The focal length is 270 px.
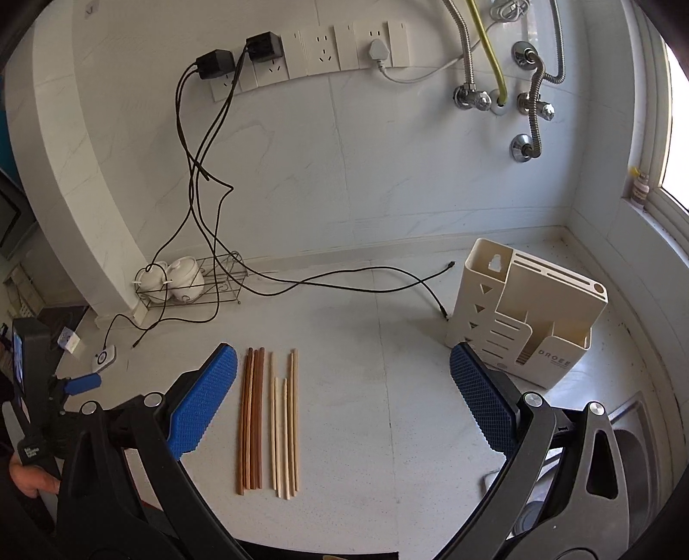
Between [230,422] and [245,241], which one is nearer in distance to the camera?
[230,422]

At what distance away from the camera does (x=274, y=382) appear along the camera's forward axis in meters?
0.40

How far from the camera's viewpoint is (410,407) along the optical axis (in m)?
0.33

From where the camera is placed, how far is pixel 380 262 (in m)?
0.58

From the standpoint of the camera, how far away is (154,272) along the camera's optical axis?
535 mm

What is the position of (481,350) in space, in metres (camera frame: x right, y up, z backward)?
(0.208, -0.116, -0.344)

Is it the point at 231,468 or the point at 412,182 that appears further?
the point at 412,182

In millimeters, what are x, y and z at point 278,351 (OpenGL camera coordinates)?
(-112, -140, -443)

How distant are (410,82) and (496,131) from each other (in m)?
0.20

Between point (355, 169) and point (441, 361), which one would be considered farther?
point (355, 169)

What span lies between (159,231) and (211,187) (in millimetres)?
208

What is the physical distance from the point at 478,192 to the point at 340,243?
1.053 feet

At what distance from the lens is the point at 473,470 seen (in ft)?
0.79

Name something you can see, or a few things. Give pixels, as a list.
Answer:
- cream utensil holder (529,319)

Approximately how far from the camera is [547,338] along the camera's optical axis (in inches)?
9.88

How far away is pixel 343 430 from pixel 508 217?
560 mm

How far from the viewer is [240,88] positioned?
34.5 centimetres

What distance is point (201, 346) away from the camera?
1.536 ft
